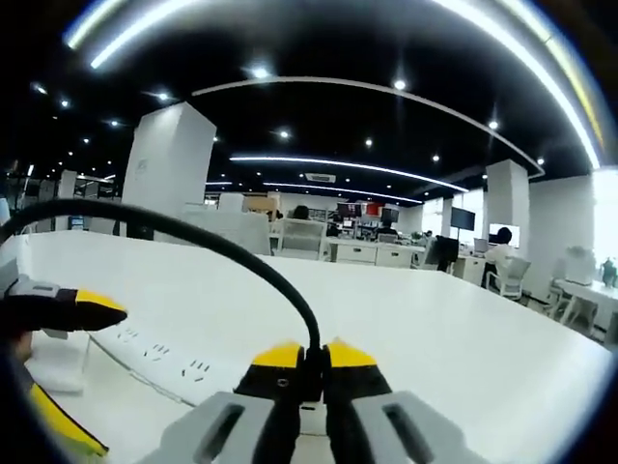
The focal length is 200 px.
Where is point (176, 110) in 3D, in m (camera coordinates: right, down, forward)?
(-1.767, -1.748, 1.775)

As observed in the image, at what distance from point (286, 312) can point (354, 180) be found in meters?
5.089

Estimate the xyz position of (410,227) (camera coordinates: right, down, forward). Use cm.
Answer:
(288.1, -50.2, 544.1)

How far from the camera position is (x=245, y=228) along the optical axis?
0.897 m

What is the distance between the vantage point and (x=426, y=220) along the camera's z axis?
5.267 meters

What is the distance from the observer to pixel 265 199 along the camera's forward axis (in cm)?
287.4

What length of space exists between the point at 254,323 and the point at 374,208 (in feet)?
17.418

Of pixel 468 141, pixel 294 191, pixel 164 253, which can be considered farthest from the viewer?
pixel 294 191

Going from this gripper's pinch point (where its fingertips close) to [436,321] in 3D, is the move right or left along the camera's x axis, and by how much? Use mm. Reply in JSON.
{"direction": "right", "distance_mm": 173}

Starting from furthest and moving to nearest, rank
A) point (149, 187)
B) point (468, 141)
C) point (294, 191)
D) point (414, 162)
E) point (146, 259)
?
point (294, 191) → point (414, 162) → point (468, 141) → point (149, 187) → point (146, 259)

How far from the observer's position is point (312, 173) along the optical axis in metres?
4.758

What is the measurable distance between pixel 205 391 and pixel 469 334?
30.2 cm

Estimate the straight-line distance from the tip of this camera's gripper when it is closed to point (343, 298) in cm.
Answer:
21.3

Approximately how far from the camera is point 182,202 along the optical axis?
2291 mm

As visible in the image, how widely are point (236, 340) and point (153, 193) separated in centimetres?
262.0

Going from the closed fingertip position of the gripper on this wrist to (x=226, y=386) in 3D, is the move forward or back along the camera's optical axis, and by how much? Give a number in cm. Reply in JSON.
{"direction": "back", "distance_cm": 1.9}

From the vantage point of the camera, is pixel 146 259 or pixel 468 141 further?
pixel 468 141

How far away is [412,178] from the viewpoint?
15.226ft

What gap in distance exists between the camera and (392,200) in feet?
16.949

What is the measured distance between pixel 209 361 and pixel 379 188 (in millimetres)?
5410

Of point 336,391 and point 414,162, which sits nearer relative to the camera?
point 336,391

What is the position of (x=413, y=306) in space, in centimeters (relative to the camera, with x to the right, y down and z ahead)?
(17.3, 10.6, 30.6)

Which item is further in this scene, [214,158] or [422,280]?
[214,158]

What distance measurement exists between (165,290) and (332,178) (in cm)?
490.6

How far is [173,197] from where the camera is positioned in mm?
2103

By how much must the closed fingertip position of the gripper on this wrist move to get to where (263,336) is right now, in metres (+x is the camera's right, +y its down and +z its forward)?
(-0.061, 0.038, 0.061)

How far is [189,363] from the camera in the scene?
0.392 ft
